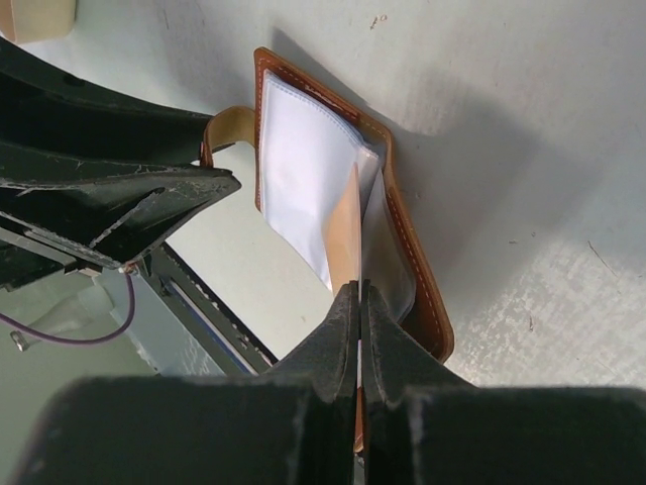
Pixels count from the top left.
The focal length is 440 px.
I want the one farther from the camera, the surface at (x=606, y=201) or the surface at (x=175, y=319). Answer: surface at (x=175, y=319)
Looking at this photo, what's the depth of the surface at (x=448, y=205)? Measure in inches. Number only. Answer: 6.2
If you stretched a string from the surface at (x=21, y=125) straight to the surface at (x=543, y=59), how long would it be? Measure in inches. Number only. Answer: 9.1
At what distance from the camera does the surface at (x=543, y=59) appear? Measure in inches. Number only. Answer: 4.3
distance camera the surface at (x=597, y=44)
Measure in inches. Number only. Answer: 3.9
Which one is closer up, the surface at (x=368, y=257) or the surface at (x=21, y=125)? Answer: surface at (x=368, y=257)
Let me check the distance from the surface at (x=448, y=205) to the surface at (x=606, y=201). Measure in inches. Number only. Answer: 2.1
